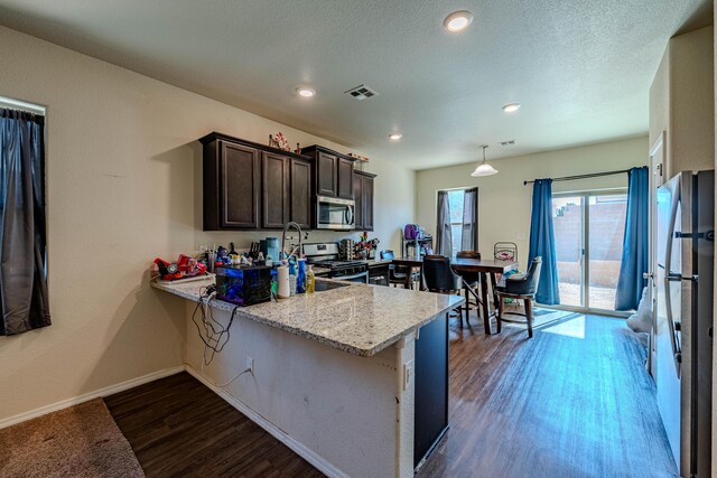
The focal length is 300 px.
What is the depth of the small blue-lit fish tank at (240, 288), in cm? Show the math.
Edge pixels: (215, 285), (271, 285)
Physical size ≈ 31.9 cm
Apparent size = 271 − 215 = 56 px
Distance from the camera = focal length × physical size ÷ apparent size = 300 × 31.9 ÷ 56 = 170.9 cm
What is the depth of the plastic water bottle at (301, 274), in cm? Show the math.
Edge pixels: (302, 258), (301, 293)
Physical size ≈ 24.2 cm
Apparent size = √((302 − 301)² + (293 − 258)²) = 35 px
Distance from the camera = focal length × physical size ÷ apparent size = 300 × 24.2 ÷ 35 = 207.4 cm
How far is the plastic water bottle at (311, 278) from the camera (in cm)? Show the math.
Edge pixels: (310, 266), (310, 293)
Physical size ≈ 18.7 cm
Apparent size = 293 − 266 = 27 px
Distance from the camera = focal length × physical size ÷ apparent size = 300 × 18.7 ÷ 27 = 207.8 cm
